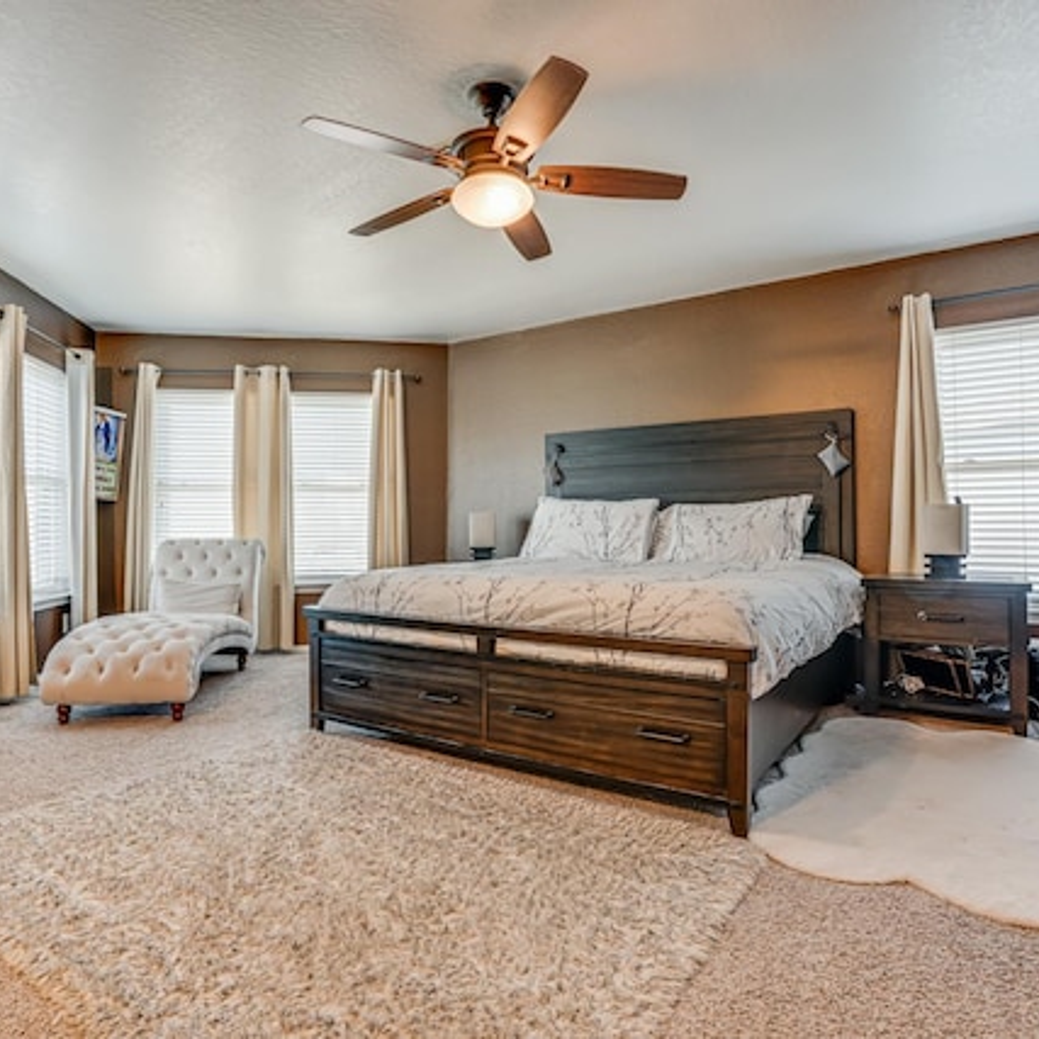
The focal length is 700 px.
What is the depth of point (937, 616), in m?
3.439
